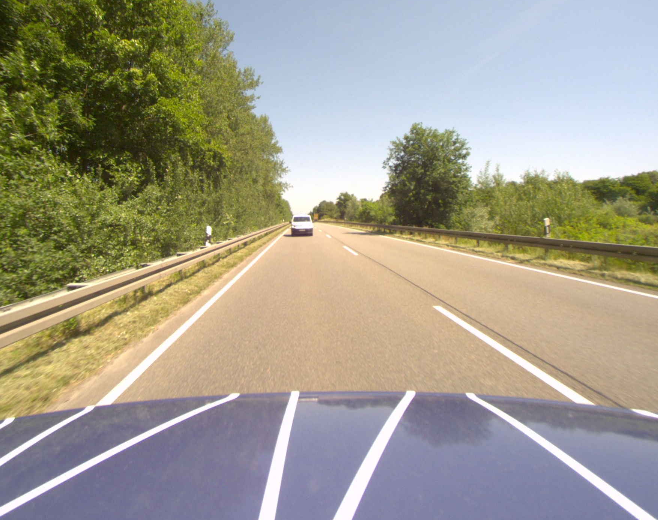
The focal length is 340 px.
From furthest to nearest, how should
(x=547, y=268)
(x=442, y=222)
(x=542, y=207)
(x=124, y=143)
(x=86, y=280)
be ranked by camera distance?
(x=542, y=207) > (x=442, y=222) > (x=124, y=143) > (x=547, y=268) > (x=86, y=280)

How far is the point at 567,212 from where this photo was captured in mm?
31896

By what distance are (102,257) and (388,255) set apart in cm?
1015

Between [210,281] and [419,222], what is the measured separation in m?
21.9

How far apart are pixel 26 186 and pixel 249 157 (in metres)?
19.3

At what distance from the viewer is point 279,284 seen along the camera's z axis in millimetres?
8531

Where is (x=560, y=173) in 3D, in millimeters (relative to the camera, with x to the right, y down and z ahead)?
(20512, -7864, 32185)

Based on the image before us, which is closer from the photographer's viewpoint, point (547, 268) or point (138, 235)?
point (138, 235)

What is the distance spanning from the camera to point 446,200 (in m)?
27.1

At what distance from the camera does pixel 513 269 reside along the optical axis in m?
10.4

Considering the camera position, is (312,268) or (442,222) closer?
(312,268)

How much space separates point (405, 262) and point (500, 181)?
113 ft

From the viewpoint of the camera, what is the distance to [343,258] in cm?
1361

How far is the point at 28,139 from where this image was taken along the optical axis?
22.9ft

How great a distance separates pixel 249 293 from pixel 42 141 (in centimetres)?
770

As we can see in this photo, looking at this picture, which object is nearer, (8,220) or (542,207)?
(8,220)

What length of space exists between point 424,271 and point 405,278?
1276 mm

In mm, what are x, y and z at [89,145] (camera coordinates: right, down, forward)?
(-8411, -3979, 10835)

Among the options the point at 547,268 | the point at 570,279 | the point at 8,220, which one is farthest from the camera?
the point at 547,268

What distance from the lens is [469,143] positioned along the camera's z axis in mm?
26626

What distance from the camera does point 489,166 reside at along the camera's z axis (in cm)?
4254

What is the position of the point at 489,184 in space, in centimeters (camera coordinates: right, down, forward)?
(1911, -925, 4261)

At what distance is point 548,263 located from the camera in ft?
35.5
